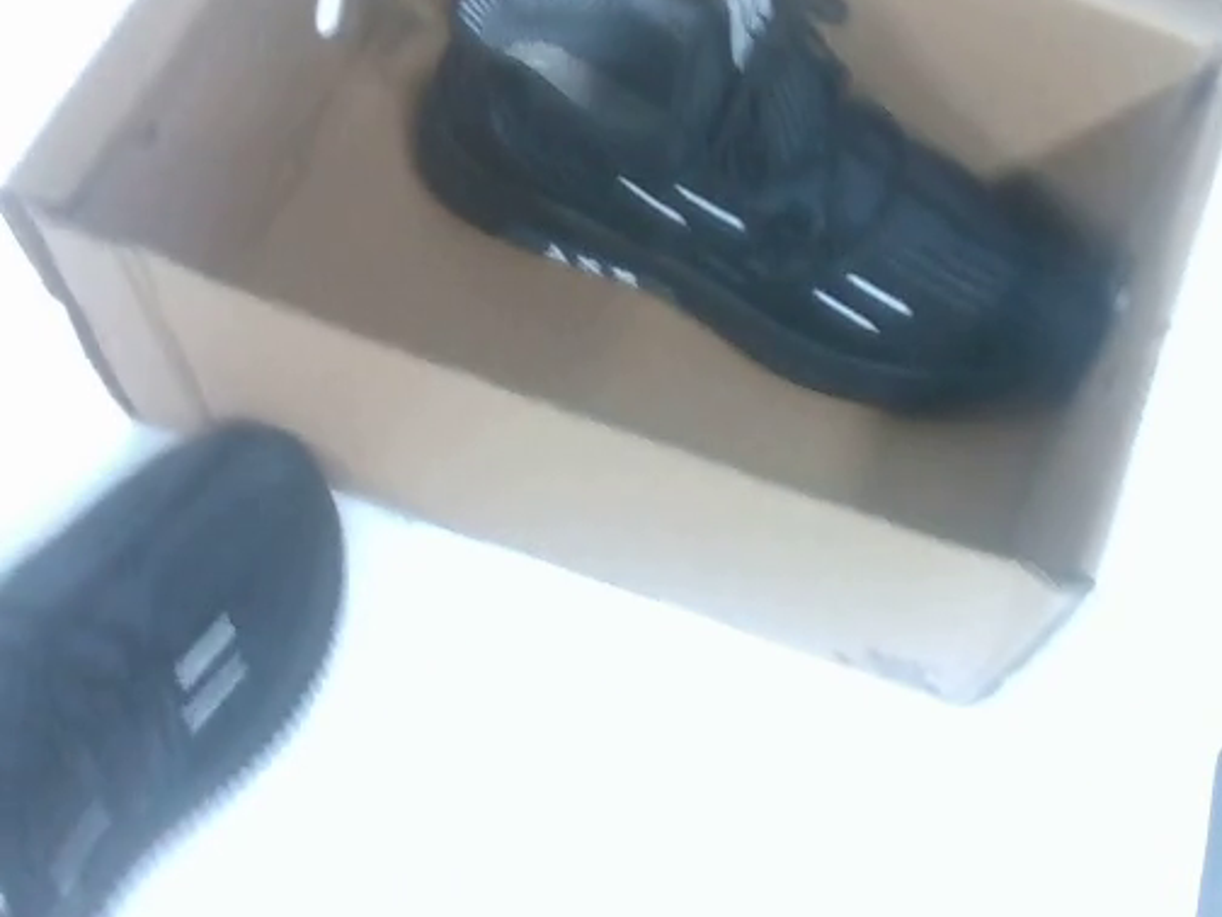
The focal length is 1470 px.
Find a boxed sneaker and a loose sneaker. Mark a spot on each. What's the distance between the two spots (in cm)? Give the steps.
Boxed sneaker: pixel (755, 200), depth ~ 50.4 cm
Loose sneaker: pixel (146, 653), depth ~ 42.6 cm
Difference in the image plane ~ 23.1 cm
Depth difference = 50.4 - 42.6 = 7.8 cm
Straight-line distance = sqrt(difference in the image plane**2 + depth difference**2) = sqrt(23.1**2 + 7.8**2) = 24.4 cm
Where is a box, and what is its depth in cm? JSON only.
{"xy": [704, 530], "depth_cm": 44.2}
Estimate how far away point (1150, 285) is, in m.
0.48
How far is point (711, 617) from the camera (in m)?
0.51
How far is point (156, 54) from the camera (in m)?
0.44
